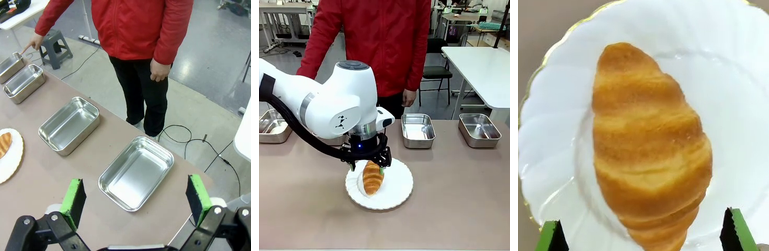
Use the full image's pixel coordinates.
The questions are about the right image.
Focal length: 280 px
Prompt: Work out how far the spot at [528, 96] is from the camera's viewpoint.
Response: Approximately 0.158 metres

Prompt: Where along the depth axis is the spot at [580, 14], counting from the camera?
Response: Approximately 0.161 metres

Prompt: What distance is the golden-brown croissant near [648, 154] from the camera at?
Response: Approximately 0.139 metres

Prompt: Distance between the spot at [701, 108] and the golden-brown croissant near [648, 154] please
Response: Approximately 0.055 metres

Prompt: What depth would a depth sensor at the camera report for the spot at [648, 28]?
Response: Approximately 0.154 metres

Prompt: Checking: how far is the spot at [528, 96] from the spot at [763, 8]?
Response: Approximately 0.162 metres

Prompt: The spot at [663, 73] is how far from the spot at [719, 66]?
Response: Approximately 0.040 metres

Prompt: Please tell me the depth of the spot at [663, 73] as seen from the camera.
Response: Approximately 0.150 metres

